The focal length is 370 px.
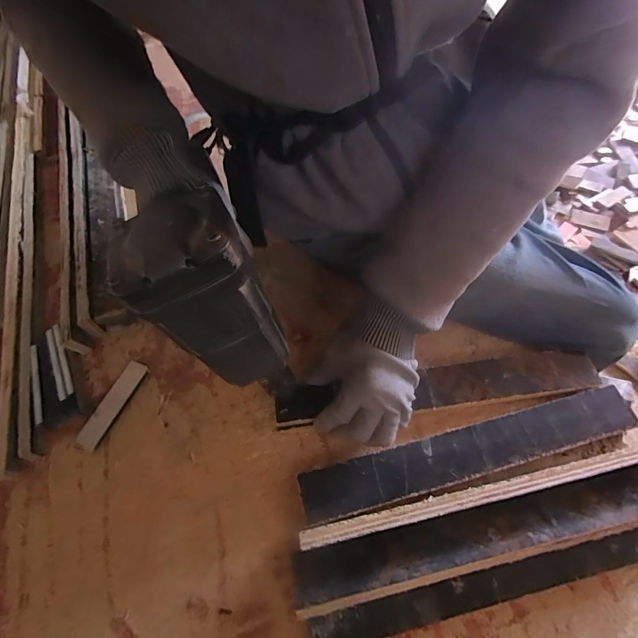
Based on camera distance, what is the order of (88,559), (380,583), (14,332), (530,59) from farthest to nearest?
1. (14,332)
2. (88,559)
3. (380,583)
4. (530,59)

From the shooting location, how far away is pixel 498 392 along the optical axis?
1.362ft

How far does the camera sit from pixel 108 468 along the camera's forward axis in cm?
39.5

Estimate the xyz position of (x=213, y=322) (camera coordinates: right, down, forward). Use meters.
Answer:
(-0.067, 0.002, 0.232)

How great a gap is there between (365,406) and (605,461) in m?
0.231

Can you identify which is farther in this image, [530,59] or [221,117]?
[221,117]

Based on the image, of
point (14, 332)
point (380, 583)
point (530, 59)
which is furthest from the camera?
point (14, 332)

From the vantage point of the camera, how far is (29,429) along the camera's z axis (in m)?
0.395

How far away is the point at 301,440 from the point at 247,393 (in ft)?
0.282

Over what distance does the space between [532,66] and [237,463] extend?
42.7cm

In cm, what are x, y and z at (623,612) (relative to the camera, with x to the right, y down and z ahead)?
(27.2, 26.2, 33.4)

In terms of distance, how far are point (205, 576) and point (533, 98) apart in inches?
18.76

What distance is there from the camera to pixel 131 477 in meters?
0.390

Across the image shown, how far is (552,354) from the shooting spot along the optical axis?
446mm

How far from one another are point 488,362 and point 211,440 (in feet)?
1.110

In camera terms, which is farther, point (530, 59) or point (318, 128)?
point (318, 128)

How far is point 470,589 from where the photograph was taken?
1.086ft

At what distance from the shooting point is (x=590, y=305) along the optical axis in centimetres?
42.5

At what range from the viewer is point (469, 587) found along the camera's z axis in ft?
1.086

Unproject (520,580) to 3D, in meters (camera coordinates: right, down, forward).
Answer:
(0.179, 0.232, 0.333)

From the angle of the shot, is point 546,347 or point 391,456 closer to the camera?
point 391,456

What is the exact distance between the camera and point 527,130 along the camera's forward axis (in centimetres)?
26.1

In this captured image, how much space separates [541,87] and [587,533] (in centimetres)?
37.0
